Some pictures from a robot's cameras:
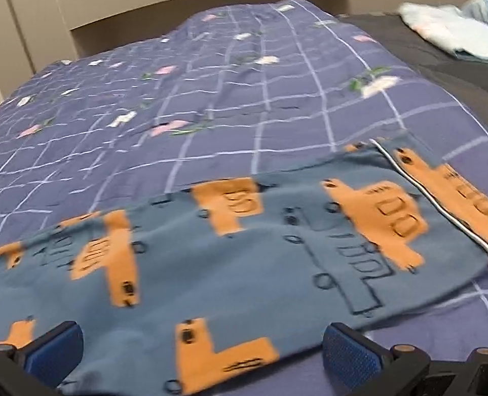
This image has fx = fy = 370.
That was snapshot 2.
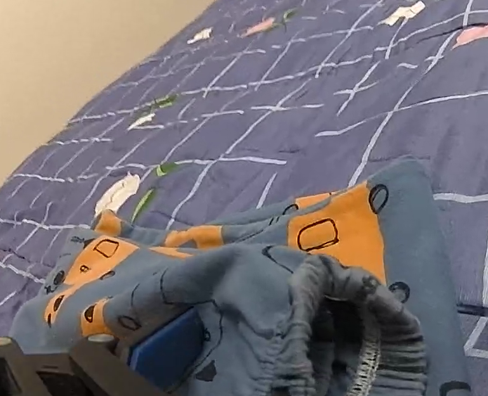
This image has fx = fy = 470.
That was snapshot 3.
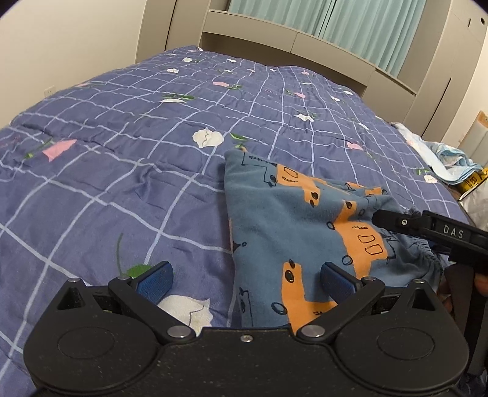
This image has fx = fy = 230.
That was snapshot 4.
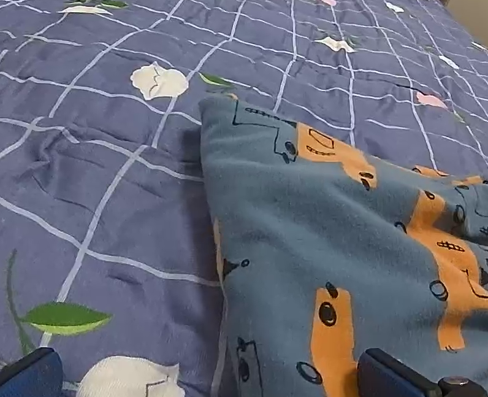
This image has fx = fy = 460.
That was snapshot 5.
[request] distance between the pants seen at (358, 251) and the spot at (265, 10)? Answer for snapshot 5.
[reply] approximately 448 millimeters
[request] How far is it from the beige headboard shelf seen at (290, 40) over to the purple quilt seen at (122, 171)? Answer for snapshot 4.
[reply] approximately 1699 millimeters
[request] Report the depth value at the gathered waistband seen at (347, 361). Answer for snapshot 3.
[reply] approximately 123 millimeters
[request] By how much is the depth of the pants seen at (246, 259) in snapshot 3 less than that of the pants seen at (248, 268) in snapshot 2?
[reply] 74 millimeters
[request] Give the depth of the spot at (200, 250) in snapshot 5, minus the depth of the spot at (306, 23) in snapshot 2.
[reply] -571 millimeters
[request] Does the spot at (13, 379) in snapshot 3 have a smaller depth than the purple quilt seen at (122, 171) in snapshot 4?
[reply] yep
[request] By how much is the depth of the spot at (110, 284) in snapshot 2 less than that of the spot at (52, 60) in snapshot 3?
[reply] 1202 millimeters
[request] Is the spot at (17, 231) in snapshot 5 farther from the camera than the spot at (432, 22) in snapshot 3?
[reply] nope
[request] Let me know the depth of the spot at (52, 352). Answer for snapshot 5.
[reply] approximately 123 millimeters
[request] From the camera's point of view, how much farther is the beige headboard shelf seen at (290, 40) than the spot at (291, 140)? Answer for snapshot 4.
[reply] approximately 953 millimeters
